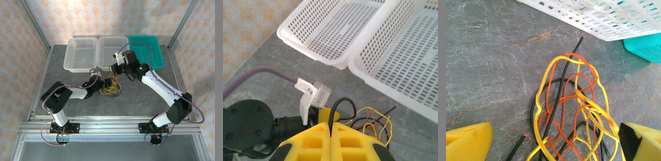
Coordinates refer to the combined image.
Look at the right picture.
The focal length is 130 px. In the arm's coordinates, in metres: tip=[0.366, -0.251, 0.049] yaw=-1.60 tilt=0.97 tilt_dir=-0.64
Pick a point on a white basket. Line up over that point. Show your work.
White basket: at (607, 16)
Where the gripper would land: (533, 127)
Offset right in the image ≈ 0.061 m
Offset up in the image ≈ 0.116 m
Image right, in the arm's axes = (cos(yaw), sin(yaw)) = (cos(-1.60), sin(-1.60)) = (-0.029, -1.000)
Image up, in the arm's axes = (-sin(yaw), cos(yaw)) = (1.000, -0.029)
Move = offset right × image right + offset up × image up = 0.061 × (-0.029, -1.000) + 0.116 × (1.000, -0.029) = (0.114, -0.064) m
Goal = tip + move = (0.366, -0.251) + (0.114, -0.064) = (0.480, -0.315) m
Distance to move = √(0.114² + (-0.064)²) = 0.131 m
Lined up already (within 0.02 m)? 0.131 ≥ 0.02, so no
